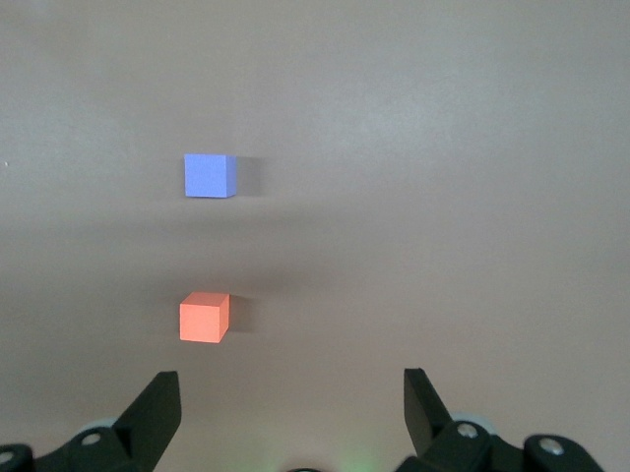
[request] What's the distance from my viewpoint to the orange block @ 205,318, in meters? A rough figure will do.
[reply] About 0.58 meters from the camera.
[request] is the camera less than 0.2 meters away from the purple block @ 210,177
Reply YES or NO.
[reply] NO.
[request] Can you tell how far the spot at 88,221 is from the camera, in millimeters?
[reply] Estimated at 619 millimeters.
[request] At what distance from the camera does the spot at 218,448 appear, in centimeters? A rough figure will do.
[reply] 70 centimeters, roughly.
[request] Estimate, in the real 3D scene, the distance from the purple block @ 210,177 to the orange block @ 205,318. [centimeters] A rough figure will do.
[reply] roughly 21 centimeters
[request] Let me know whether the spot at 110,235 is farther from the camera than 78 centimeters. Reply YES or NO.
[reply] NO.
